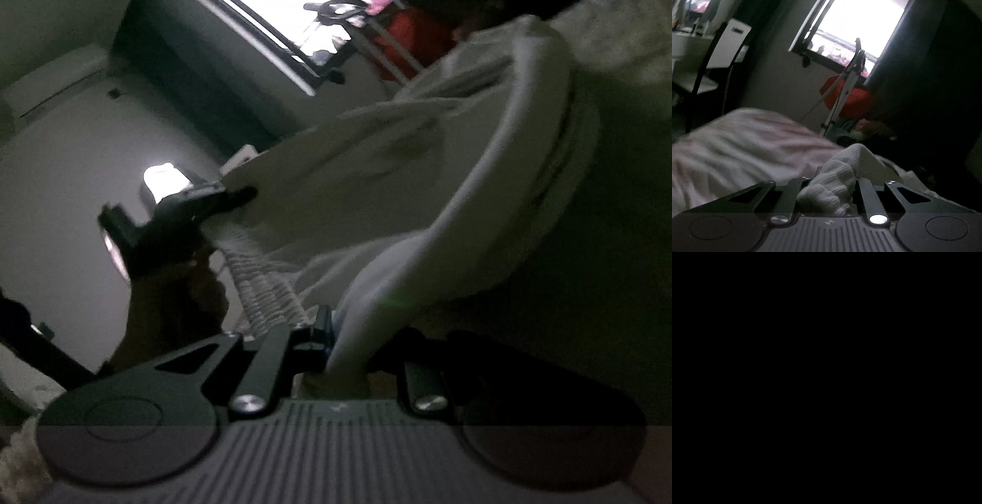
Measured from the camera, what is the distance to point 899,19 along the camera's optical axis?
1405mm

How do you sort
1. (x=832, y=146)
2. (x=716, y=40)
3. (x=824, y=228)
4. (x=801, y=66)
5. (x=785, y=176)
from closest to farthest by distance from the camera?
(x=824, y=228) → (x=785, y=176) → (x=832, y=146) → (x=716, y=40) → (x=801, y=66)

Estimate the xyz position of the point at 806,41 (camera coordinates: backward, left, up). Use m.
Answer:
(-1.597, 0.211, 0.863)

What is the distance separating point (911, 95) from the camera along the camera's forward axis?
4.518ft

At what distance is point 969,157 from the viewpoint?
1.535 m

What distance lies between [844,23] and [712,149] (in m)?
1.734

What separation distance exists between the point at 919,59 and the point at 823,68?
89.9cm

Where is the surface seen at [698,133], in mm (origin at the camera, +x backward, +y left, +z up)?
(-320, 306, -14)

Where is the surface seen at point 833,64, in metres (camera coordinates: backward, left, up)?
(-1.532, -0.055, 0.577)

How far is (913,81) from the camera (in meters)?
1.346

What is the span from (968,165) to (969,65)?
1.178 m

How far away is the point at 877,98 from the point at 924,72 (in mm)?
533

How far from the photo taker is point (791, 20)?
4.688 feet

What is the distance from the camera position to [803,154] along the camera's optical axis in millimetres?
441

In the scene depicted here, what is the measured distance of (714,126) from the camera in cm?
36.7

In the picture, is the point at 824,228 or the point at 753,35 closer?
the point at 824,228

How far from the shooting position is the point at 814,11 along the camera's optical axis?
148.0cm

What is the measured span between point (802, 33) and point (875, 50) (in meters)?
0.765

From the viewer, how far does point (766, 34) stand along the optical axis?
1.441m

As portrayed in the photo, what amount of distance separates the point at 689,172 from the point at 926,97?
167.8cm

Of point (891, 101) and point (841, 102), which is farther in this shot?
point (891, 101)

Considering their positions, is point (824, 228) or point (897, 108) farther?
point (897, 108)

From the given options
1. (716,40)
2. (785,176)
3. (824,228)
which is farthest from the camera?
(716,40)
